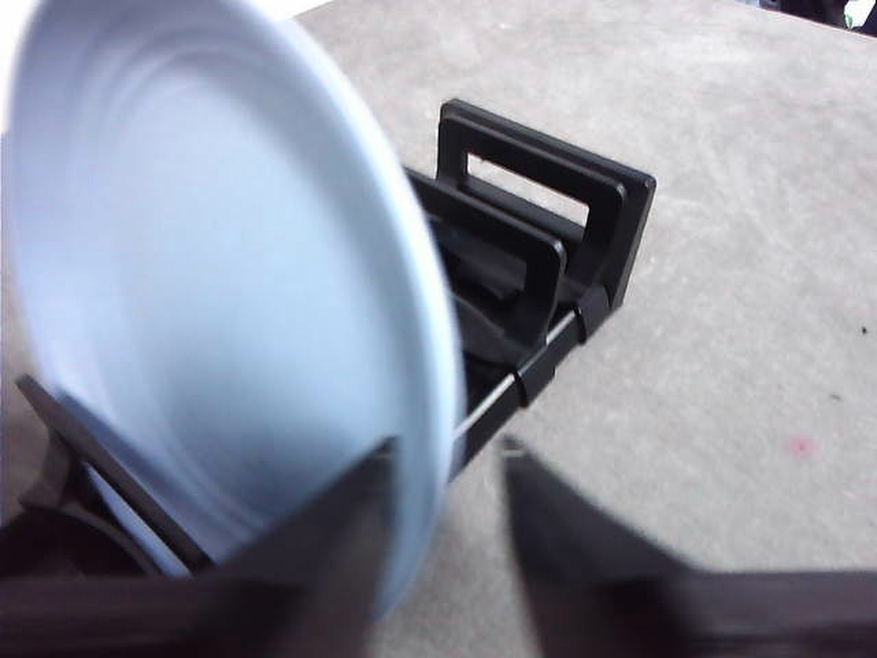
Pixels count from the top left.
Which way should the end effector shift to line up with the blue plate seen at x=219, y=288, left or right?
Left.
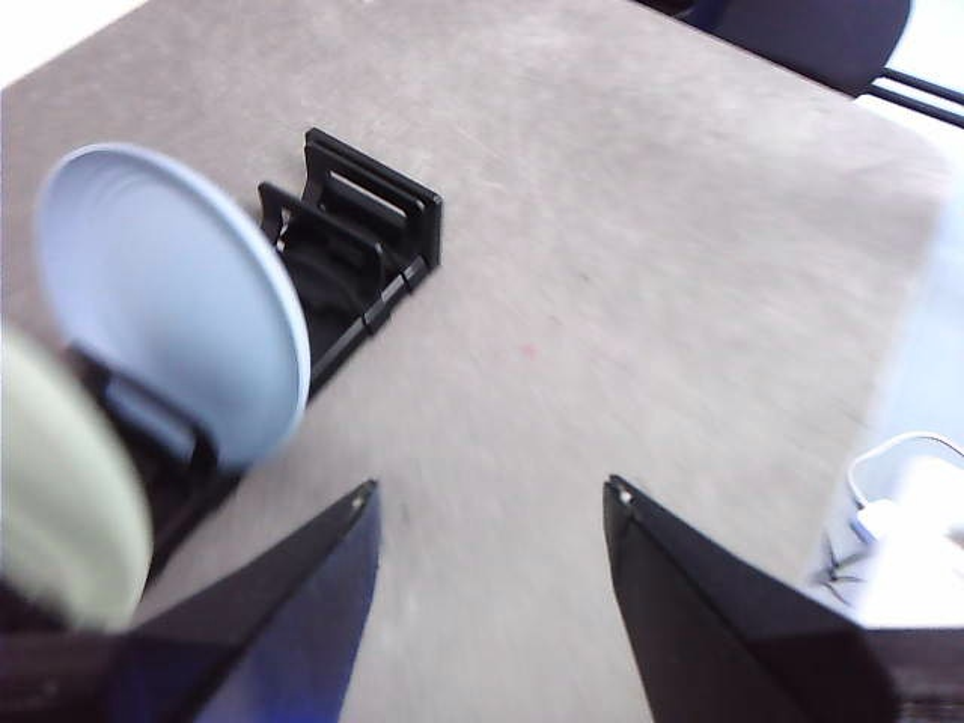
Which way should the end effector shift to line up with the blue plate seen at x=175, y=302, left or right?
Left.
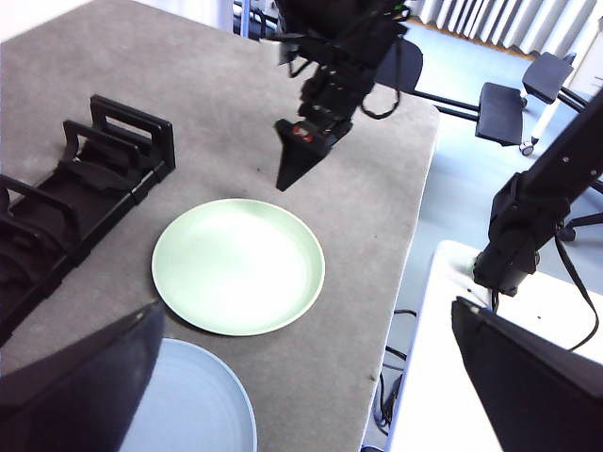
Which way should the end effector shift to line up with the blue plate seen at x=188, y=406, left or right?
Left.
